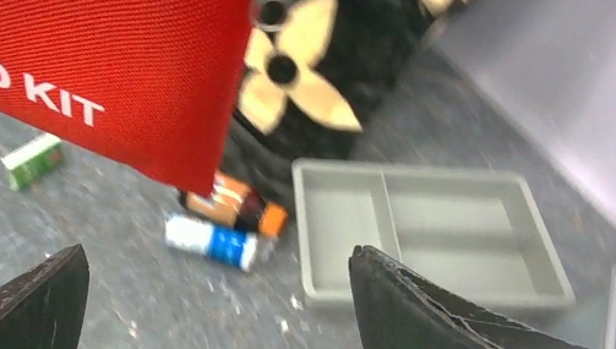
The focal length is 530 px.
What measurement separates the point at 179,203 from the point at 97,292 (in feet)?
0.364

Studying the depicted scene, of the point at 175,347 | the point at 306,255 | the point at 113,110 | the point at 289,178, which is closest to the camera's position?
the point at 113,110

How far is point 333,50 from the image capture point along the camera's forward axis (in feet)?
1.679

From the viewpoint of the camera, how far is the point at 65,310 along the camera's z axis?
117 mm

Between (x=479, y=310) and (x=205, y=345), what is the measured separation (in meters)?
0.365

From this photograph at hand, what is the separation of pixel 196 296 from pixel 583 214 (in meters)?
0.414

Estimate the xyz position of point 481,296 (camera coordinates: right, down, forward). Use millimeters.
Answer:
(153, 111, 501)

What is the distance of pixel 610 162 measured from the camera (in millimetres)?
617

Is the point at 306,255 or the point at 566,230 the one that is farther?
the point at 566,230

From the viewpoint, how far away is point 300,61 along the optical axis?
1.690ft

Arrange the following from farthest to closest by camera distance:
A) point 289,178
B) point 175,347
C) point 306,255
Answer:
point 289,178 → point 306,255 → point 175,347

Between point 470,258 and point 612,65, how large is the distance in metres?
0.252

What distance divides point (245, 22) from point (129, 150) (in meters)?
0.065

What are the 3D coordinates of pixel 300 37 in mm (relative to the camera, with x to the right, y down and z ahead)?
(-9, -129, 510)

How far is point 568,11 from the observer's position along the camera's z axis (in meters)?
0.620

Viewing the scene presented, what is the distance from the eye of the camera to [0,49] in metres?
0.149

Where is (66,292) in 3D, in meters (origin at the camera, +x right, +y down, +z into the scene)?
(-0.058, 0.028, 0.119)

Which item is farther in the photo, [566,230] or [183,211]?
[566,230]

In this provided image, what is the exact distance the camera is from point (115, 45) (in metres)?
0.141

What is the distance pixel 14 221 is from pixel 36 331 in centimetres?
43.1

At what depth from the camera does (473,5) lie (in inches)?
28.40

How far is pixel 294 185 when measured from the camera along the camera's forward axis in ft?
1.649
